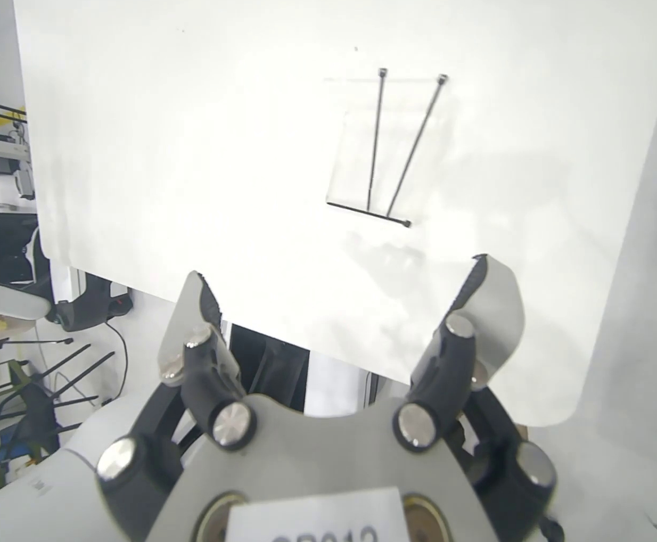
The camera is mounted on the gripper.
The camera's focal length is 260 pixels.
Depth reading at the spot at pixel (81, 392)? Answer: 244cm
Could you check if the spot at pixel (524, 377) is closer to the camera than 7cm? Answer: No
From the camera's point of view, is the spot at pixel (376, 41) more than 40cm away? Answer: No
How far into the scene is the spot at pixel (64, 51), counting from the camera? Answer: 42cm
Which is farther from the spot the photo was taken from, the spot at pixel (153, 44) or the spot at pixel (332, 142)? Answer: The spot at pixel (153, 44)
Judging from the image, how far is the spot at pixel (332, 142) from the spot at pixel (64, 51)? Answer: 60cm
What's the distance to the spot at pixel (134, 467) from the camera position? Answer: 6cm
